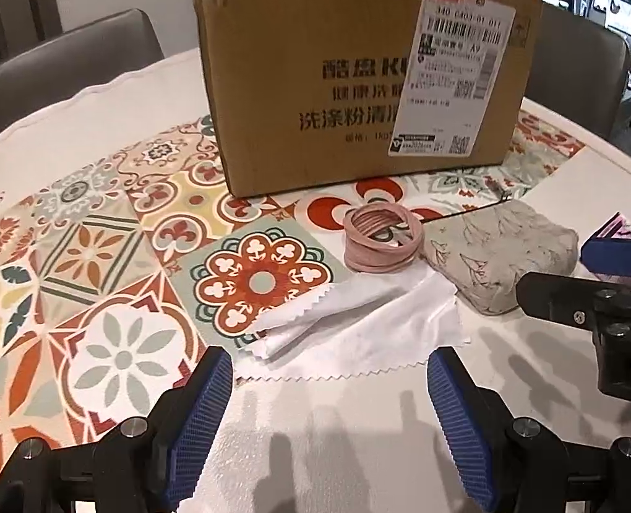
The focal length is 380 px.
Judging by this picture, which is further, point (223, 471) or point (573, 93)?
point (573, 93)

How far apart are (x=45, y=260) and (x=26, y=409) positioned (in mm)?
121

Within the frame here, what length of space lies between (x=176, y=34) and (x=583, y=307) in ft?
4.965

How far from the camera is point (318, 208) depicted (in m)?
0.258

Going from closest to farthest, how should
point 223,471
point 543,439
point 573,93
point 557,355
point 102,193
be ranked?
1. point 543,439
2. point 223,471
3. point 557,355
4. point 102,193
5. point 573,93

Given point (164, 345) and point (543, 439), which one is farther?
point (164, 345)

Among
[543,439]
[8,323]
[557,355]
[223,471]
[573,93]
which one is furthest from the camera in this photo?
[573,93]

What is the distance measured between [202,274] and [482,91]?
0.226 metres

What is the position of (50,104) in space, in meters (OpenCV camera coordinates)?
(-0.447, -0.253, 0.487)

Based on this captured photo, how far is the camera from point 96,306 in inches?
8.04

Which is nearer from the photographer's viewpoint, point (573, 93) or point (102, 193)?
point (102, 193)

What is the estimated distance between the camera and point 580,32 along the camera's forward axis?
0.368 metres

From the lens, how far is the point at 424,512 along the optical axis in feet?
0.414

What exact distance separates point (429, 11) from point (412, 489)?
0.825 ft

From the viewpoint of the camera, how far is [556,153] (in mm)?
317

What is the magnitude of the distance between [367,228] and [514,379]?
0.121 meters

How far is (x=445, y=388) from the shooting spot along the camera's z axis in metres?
0.097

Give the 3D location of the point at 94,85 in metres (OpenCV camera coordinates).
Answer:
(-0.358, -0.274, 0.495)

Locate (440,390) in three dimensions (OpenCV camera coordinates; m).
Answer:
(0.036, 0.039, 0.102)

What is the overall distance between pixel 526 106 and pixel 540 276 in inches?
14.40

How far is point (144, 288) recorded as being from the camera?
21.3cm

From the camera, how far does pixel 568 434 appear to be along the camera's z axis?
0.461 ft

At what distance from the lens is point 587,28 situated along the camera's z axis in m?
0.359
